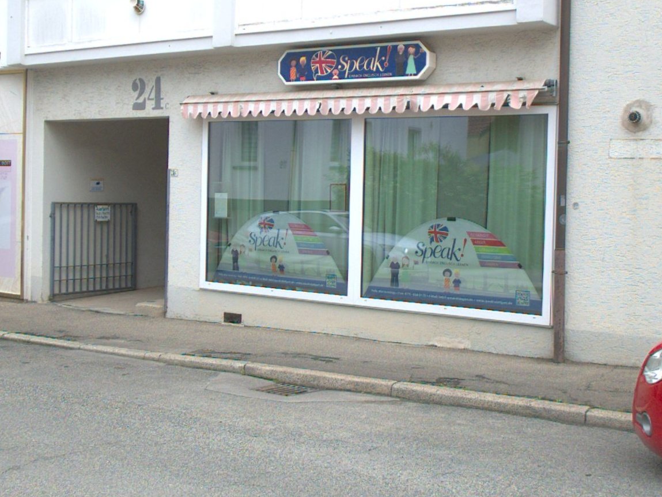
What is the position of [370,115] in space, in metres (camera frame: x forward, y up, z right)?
(10.50, 1.44, 0.45)

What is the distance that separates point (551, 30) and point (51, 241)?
823 cm

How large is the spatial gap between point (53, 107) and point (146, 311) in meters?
3.34

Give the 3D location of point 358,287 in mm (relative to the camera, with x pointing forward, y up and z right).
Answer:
(10857, -428, 317)

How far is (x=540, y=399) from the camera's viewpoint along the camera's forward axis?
313 inches

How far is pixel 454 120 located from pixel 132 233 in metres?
7.20

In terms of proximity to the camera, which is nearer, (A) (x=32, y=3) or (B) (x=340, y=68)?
(B) (x=340, y=68)

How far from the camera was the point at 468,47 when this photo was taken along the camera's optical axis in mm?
10051

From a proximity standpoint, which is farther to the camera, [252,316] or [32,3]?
[32,3]

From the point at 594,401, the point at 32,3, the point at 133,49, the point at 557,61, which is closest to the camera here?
the point at 594,401

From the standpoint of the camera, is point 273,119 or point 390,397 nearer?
point 390,397

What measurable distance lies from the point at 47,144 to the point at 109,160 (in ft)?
4.20

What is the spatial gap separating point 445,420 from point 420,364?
206 cm

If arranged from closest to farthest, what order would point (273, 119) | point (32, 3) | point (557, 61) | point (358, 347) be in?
point (557, 61), point (358, 347), point (273, 119), point (32, 3)

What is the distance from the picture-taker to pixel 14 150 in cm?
1408

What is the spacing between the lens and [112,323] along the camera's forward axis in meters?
12.5

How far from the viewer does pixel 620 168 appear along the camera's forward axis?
921cm

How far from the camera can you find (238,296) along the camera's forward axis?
38.9ft

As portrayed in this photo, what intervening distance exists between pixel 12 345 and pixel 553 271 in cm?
641

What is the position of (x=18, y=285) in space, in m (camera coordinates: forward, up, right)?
(14.16, -0.53, -4.76)

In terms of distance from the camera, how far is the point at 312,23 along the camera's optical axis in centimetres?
1070

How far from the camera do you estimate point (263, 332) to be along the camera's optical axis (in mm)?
11564

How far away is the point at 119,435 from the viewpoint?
6.70m
